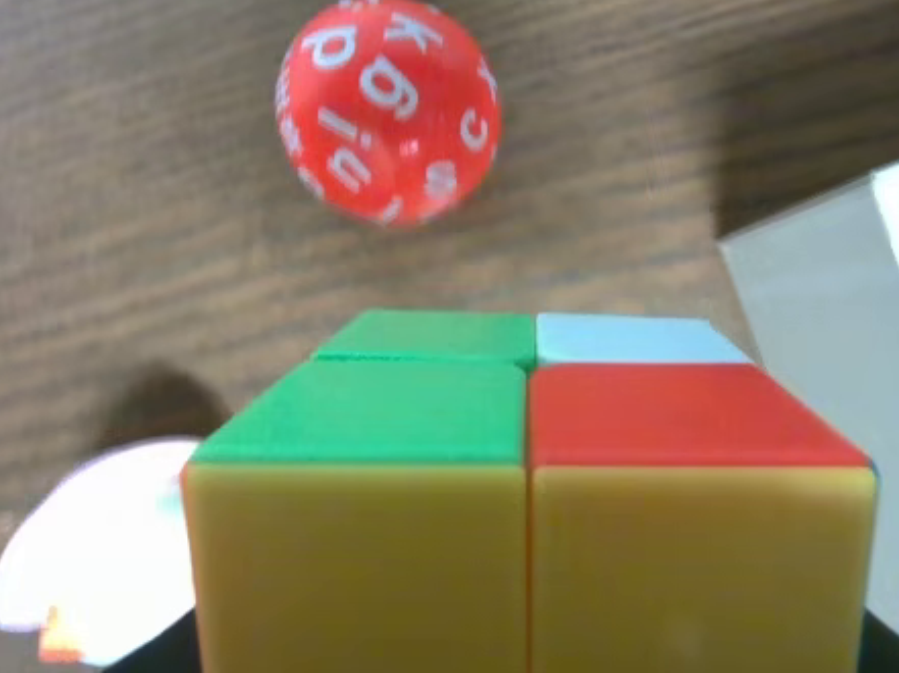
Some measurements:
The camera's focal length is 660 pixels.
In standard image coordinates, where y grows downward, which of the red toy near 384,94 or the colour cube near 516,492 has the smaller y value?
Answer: the red toy
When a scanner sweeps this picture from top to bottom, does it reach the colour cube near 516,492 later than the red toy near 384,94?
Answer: yes
